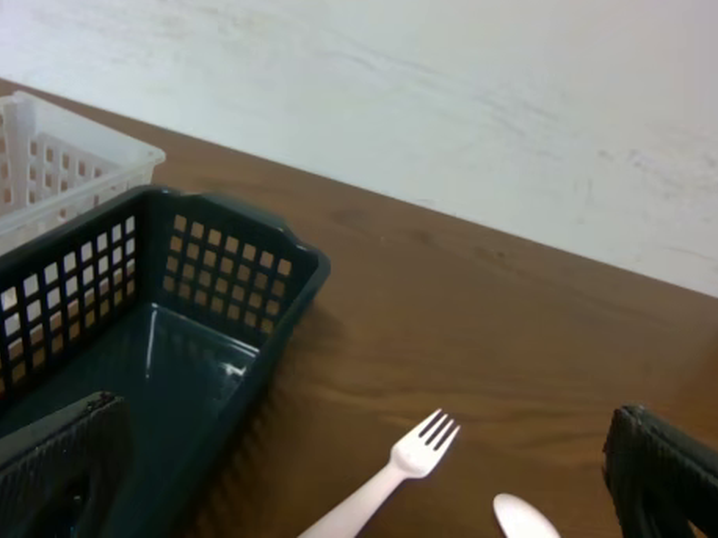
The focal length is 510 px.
Input: Would nudging the white spoon near 510,507 a little to the left in the camera's view make the gap between the white spoon near 510,507 and the gripper smaller or larger?
Output: smaller
Input: Suppose the white spoon near 510,507 gets nudged to the right in the picture; would it end up more centred?
Output: no
